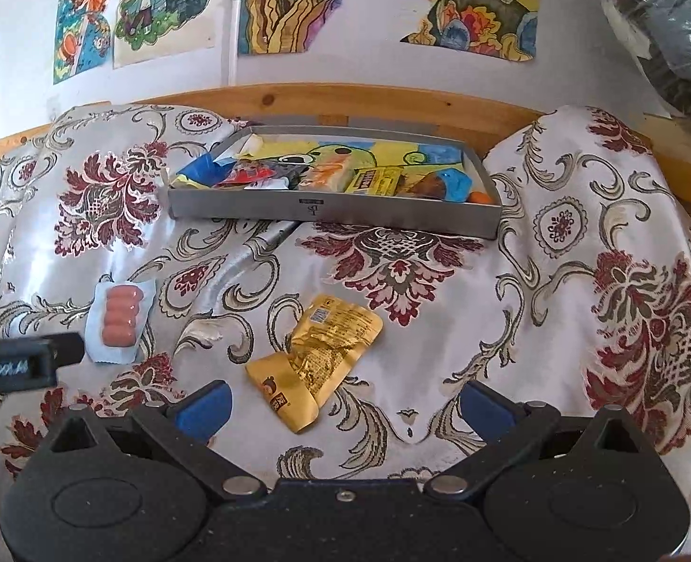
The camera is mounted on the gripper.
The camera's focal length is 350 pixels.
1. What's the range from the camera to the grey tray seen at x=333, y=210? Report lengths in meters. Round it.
0.34 meters
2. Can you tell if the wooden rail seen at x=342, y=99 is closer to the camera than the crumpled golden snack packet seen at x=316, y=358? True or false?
false
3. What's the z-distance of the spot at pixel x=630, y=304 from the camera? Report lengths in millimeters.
197 millimeters
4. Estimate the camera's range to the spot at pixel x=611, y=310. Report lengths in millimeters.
209 millimeters
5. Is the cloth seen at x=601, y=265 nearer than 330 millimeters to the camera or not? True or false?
true
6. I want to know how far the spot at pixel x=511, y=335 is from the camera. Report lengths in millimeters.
257 millimeters
